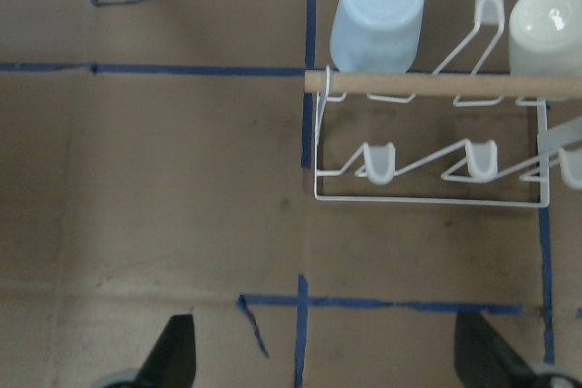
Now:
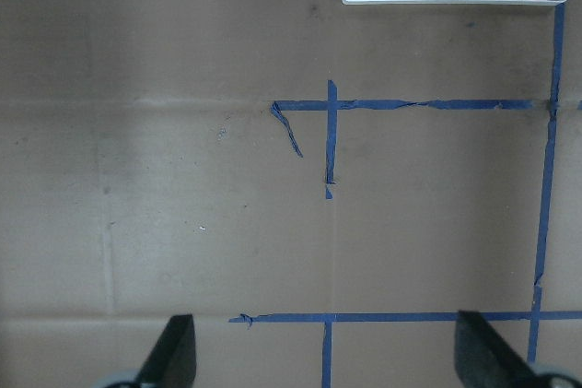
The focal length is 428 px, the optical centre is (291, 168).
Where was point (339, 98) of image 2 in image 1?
[310, 294]
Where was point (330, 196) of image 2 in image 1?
out of view
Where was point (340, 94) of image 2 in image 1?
[311, 290]
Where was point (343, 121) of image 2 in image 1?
[315, 319]
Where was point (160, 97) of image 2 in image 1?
[123, 284]
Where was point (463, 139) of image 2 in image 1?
[448, 347]
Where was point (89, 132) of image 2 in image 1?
[46, 317]
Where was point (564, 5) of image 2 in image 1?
[548, 209]
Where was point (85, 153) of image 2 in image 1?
[38, 340]
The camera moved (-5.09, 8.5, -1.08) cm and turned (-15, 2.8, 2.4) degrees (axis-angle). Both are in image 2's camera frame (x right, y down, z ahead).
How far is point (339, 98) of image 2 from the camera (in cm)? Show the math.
In image 1: (310, 294)
Lens distortion: small
Without the rotation = (310, 294) rotated by (15, -2.8, -2.4) degrees = (291, 178)
Disparity in y = 178 - 98 = 80 px
Pixels from centre = 178 - 168 = 10 px
Depth = (focal length * move down - pixels from centre * move ahead) / disparity = (428 * 8.5 - 10 * (-1.08)) / 80 = (3638 - (-10.8)) / 80 = 3648.8 / 80 = 45.6 cm
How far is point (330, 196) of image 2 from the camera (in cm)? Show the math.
In image 1: out of view, so can't triangulate
Depth by eye: about 47.1 cm
